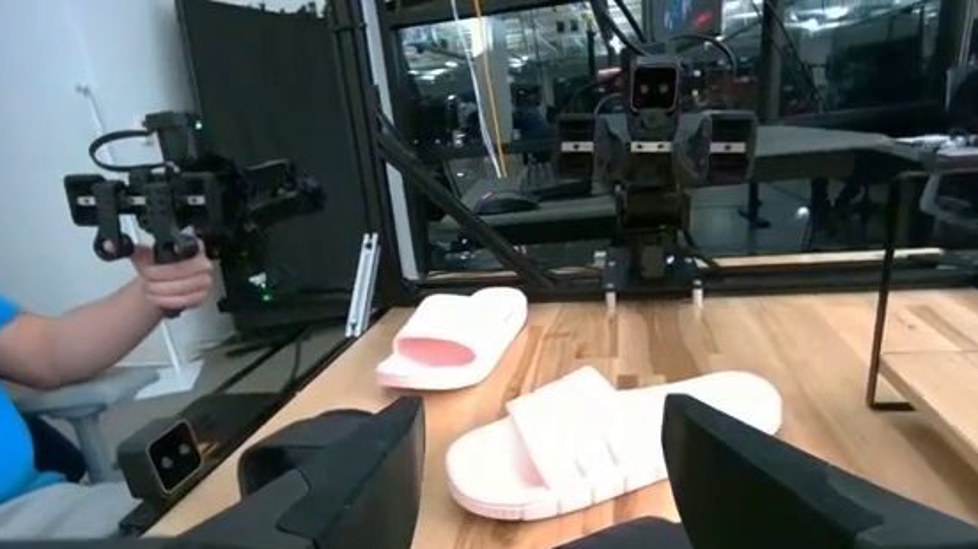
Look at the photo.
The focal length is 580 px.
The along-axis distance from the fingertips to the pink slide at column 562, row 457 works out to 21 centimeters.
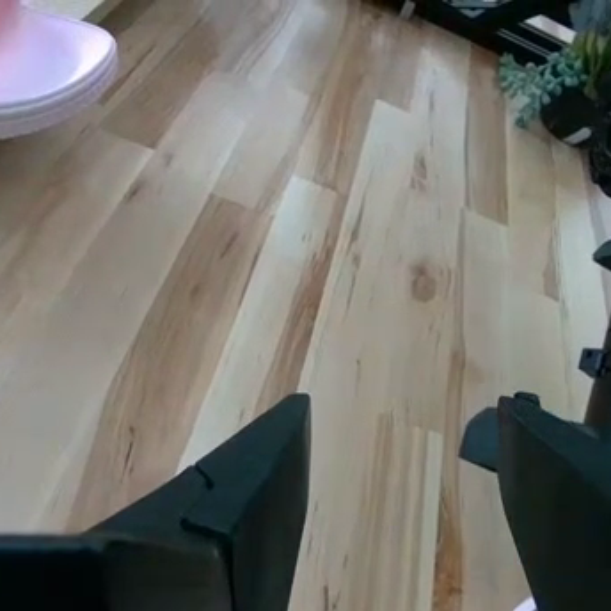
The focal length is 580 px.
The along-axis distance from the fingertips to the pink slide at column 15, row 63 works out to 21 centimeters.
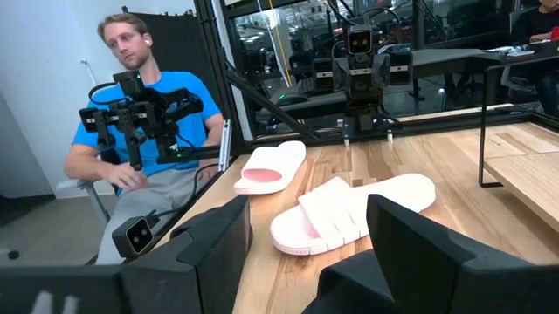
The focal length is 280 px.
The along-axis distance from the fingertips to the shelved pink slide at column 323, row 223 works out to 21 centimeters.
